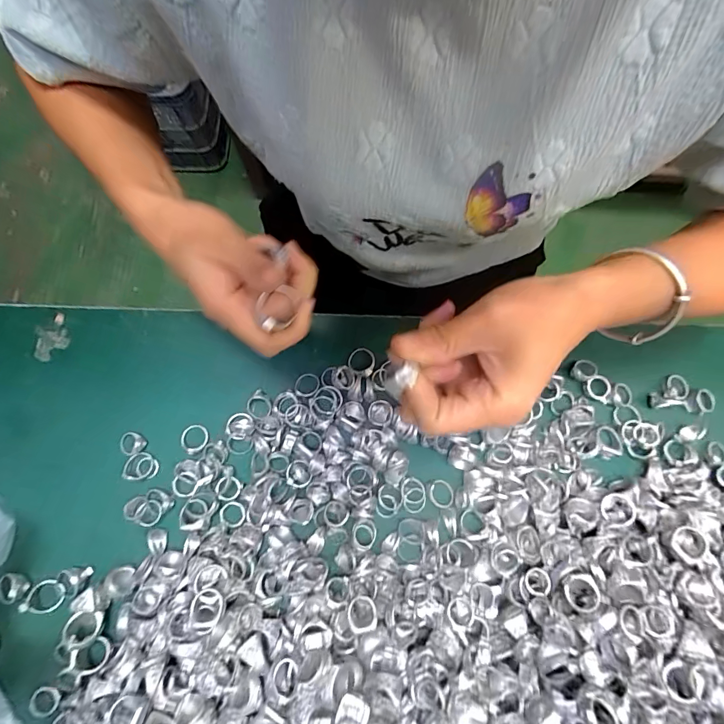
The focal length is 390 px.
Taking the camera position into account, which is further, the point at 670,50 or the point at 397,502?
the point at 397,502

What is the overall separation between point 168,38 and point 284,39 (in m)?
0.08

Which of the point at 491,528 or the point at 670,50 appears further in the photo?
the point at 491,528

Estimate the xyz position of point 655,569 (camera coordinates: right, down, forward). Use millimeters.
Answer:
(235, 166, 313)

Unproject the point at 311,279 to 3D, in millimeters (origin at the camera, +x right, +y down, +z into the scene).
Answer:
(-32, -53, 250)

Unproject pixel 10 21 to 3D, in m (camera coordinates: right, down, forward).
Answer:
(-0.223, -0.216, 0.248)

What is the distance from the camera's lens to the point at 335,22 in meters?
0.18

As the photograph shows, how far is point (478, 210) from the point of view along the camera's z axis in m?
0.23

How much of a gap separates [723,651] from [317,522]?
1.034ft

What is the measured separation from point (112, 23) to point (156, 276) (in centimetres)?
104.8

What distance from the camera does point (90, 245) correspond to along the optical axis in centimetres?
117.4

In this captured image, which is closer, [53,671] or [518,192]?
[518,192]

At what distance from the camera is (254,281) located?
23.1 cm

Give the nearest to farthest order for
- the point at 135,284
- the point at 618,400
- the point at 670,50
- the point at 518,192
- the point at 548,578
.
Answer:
the point at 670,50 < the point at 518,192 < the point at 548,578 < the point at 618,400 < the point at 135,284

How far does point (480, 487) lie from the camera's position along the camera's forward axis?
1.130ft

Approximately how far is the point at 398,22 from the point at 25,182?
1.49 metres

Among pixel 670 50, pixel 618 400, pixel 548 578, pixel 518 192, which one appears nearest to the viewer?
pixel 670 50

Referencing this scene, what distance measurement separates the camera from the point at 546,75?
0.18 m

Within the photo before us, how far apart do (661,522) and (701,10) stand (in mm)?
353

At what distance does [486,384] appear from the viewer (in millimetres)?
186

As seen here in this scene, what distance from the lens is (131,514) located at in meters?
0.34

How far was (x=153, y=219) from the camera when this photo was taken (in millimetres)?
227

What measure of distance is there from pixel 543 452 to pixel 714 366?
0.825ft
